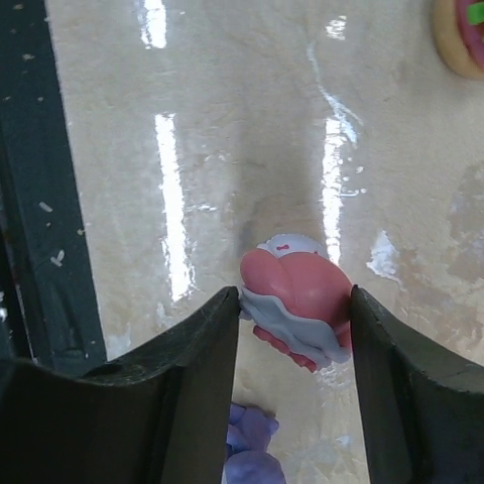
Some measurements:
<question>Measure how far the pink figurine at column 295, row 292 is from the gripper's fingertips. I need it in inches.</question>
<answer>0.4 inches.</answer>
